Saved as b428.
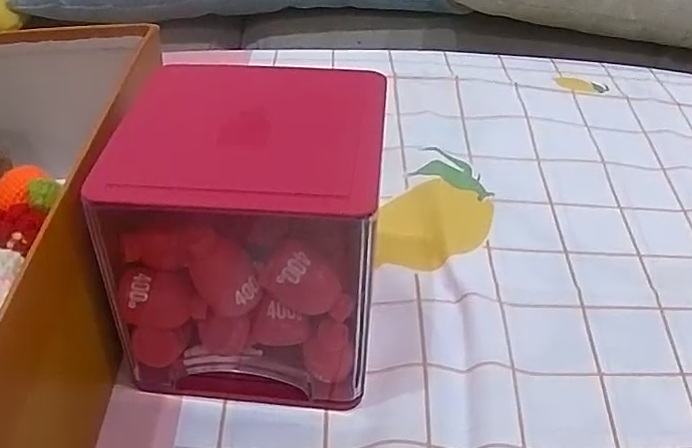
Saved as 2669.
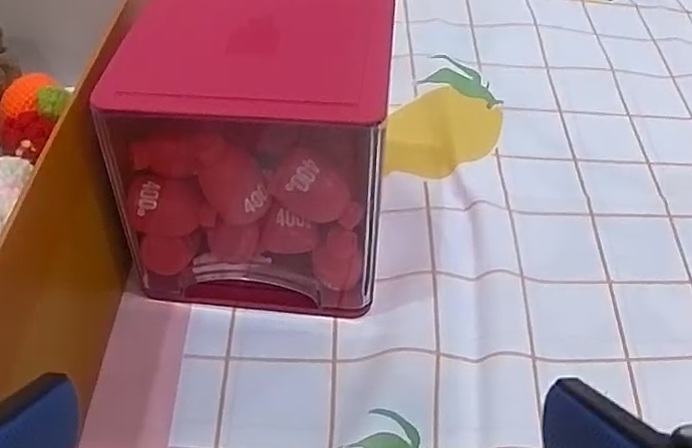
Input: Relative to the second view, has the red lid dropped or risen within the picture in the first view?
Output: dropped
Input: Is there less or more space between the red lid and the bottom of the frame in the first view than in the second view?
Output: less
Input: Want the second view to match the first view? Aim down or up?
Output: up
